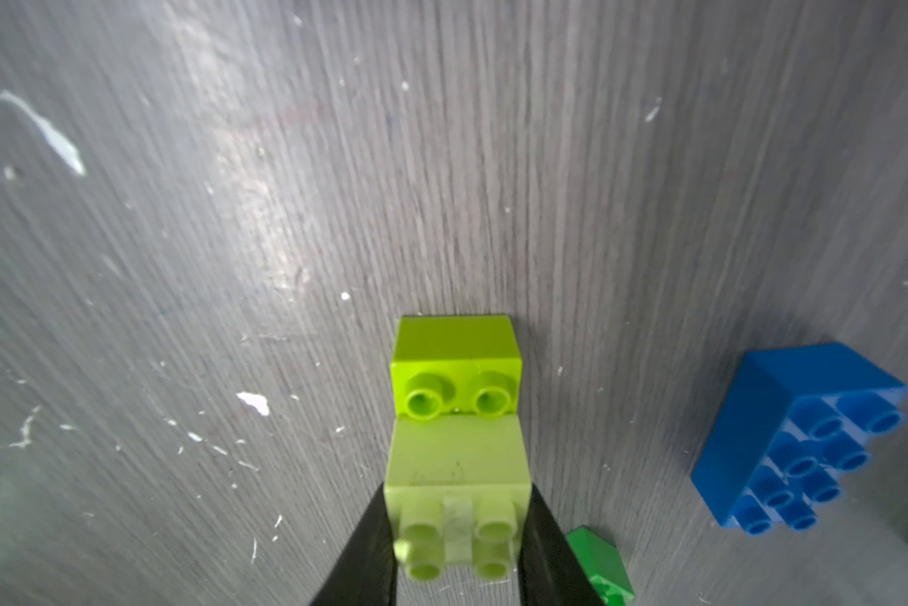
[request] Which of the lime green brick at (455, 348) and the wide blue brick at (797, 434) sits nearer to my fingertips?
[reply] The lime green brick
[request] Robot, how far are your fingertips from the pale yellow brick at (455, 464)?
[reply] 28 millimetres
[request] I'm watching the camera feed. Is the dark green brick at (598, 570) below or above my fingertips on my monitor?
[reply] Below
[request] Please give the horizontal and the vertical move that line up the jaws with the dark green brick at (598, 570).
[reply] Right 53 millimetres and down 67 millimetres
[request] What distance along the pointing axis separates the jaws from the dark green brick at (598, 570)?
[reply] 18 millimetres
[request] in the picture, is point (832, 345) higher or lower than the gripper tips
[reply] Higher
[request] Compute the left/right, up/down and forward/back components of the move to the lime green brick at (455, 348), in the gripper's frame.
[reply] Left 4 millimetres, up 42 millimetres and forward 7 millimetres
